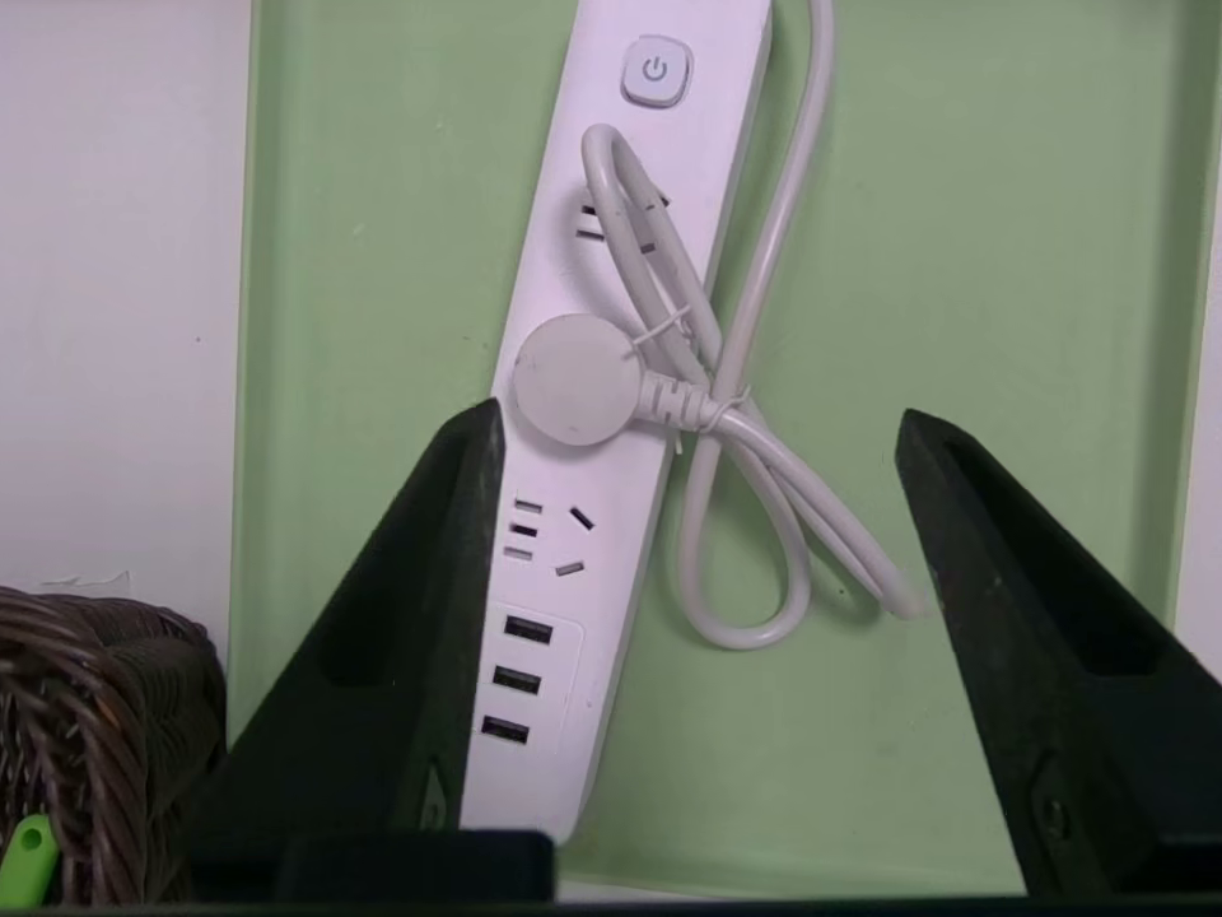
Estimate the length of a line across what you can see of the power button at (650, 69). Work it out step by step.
Physical span ≈ 1.6 cm
Edges: (624, 66), (687, 75)
Apparent span = √((687 - 624)² + (75 - 66)²) = 64 px
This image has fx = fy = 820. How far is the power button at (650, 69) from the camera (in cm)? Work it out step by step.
Distance = focal length · physical span / apparent span = 820 · 1.6 / 64 = 20.5 cm
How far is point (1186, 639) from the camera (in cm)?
23.1
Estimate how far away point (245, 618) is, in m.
0.25
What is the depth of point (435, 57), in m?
0.24
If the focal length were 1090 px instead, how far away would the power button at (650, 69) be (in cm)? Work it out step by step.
Distance = focal length · physical span / apparent span = 1090 · 1.6 / 64 = 27.2 cm
